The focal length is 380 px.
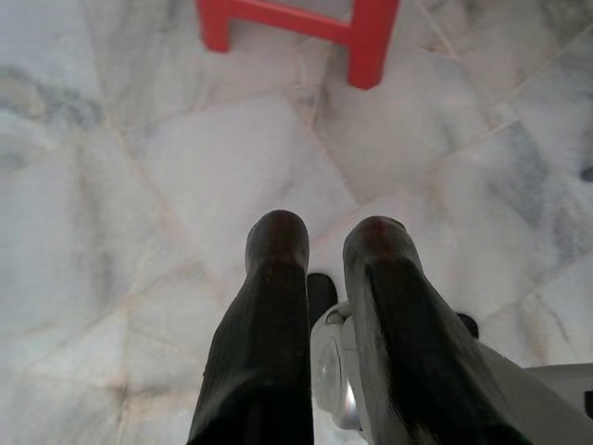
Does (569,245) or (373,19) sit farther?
(569,245)

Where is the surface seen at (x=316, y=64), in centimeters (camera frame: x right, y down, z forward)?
(3.0, -28.8, 68.6)

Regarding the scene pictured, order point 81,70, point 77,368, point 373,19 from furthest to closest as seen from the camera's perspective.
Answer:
point 81,70 → point 77,368 → point 373,19

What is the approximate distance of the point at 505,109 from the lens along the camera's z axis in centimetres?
68.4

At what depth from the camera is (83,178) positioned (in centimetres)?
65.4

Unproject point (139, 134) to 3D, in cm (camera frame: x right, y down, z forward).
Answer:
(-28.7, -15.4, 66.5)

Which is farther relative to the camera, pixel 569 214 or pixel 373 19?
pixel 569 214

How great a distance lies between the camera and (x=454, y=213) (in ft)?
2.141

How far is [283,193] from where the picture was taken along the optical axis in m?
0.653

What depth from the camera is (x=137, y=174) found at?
65.5cm

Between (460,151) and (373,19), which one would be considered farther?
(460,151)

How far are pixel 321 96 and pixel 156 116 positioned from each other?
0.301 metres

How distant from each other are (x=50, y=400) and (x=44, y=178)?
1.227 feet

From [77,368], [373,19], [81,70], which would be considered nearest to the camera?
[373,19]

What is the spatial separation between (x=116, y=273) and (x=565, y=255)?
775 mm

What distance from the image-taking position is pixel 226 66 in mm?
683

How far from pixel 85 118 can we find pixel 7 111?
141 millimetres

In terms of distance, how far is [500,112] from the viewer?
682 mm

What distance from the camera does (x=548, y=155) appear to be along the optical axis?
672mm

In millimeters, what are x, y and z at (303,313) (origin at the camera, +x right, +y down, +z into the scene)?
(1, 18, 71)

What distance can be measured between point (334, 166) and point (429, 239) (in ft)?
0.680

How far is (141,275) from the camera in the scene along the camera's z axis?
24.88 inches

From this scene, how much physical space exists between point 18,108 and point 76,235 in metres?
0.261
